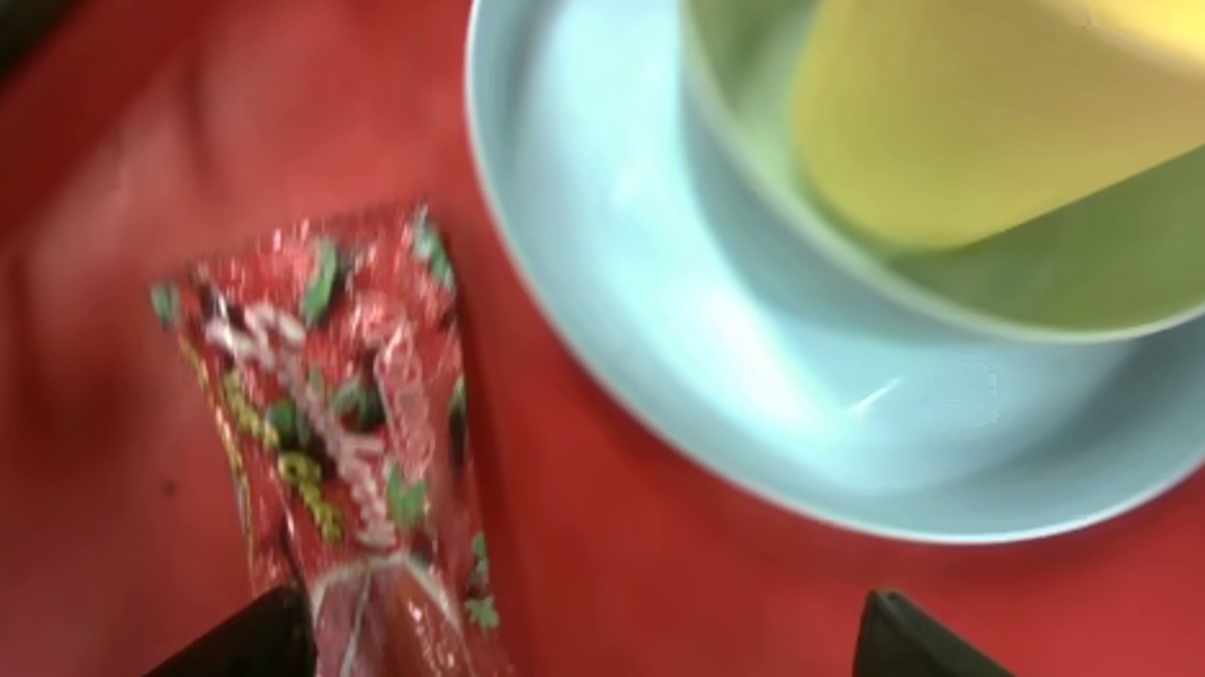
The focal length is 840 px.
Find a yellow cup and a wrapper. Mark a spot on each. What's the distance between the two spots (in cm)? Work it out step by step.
Yellow cup: pixel (1087, 11), depth ≈ 9.7 cm
Wrapper: pixel (315, 325), depth ≈ 16.5 cm
Offset across the image ≈ 11.8 cm
Depth offset = 16.5 - 9.7 = 6.8 cm
Distance = √(offset across the image² + depth offset²) = √(11.8² + 6.8²) = 13.6 cm
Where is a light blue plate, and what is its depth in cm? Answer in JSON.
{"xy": [920, 431], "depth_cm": 17.2}
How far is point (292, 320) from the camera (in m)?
0.164
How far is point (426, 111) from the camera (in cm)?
18.8
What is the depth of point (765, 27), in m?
0.186
